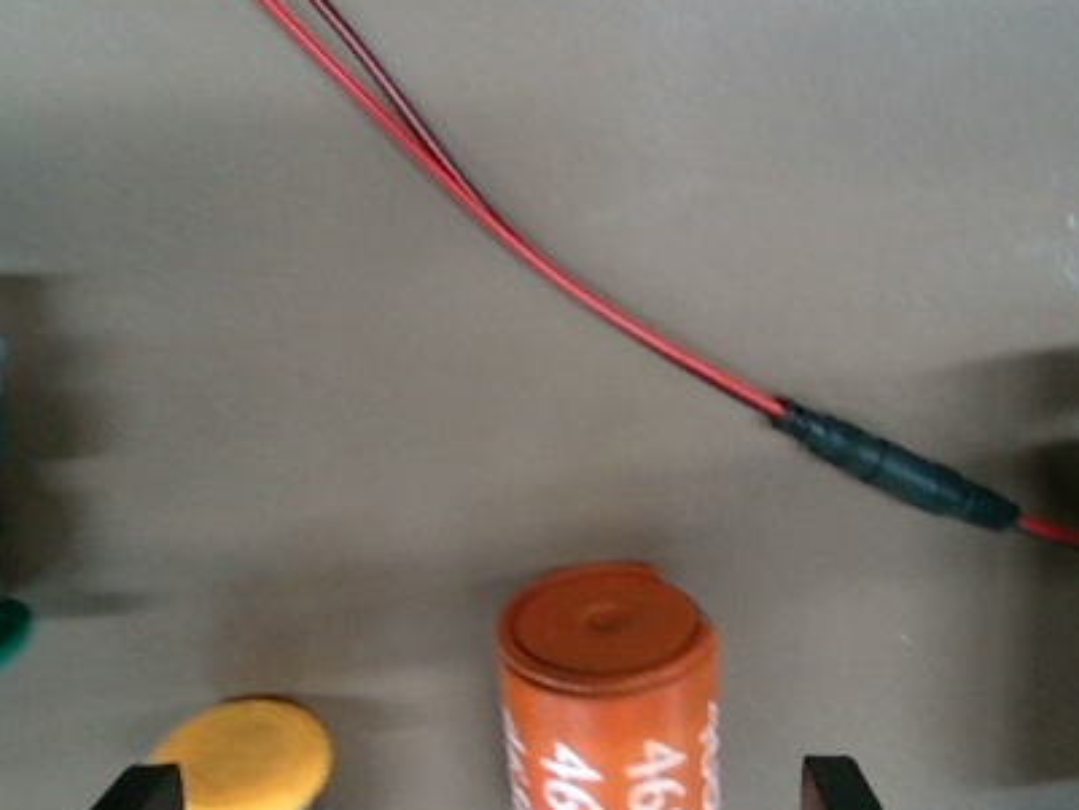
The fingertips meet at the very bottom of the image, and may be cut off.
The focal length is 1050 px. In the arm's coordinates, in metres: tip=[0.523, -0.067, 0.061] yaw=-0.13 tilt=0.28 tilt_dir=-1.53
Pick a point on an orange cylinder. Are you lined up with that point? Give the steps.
Orange cylinder: pixel (606, 657)
Going straight down, the gripper lands at: (502, 550)
Offset right in the image ≈ 0.020 m
Offset up in the image ≈ -0.005 m
Image right, in the arm's axes = (cos(yaw), sin(yaw)) = (cos(-0.13), sin(-0.13)) = (0.992, -0.130)
Image up, in the arm's axes = (-sin(yaw), cos(yaw)) = (0.130, 0.992)
Move = offset right × image right + offset up × image up = 0.020 × (0.992, -0.130) + (-0.005) × (0.130, 0.992) = (0.019, -0.008) m
New position = tip + move = (0.523, -0.067) + (0.019, -0.008) = (0.542, -0.075) m
Length of the move = √(0.019² + (-0.008)²) = 0.021 m
Lined up (within 0.02 m)? 0.021 ≥ 0.02, so no
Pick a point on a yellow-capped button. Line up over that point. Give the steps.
Yellow-capped button: pixel (254, 760)
Going straight down, the gripper lands at: (502, 550)
Offset right in the image ≈ -0.055 m
Offset up in the image ≈ -0.036 m
Image right, in the arm's axes = (cos(yaw), sin(yaw)) = (cos(-0.13), sin(-0.13)) = (0.992, -0.130)
Image up, in the arm's axes = (-sin(yaw), cos(yaw)) = (0.130, 0.992)
Move = offset right × image right + offset up × image up = -0.055 × (0.992, -0.130) + (-0.036) × (0.130, 0.992) = (-0.059, -0.029) m
New position = tip + move = (0.523, -0.067) + (-0.059, -0.029) = (0.464, -0.096) m
Length of the move = √((-0.059)² + (-0.029)²) = 0.066 m
Lined up before the move (within 0.02 m)? 0.066 ≥ 0.02, so no
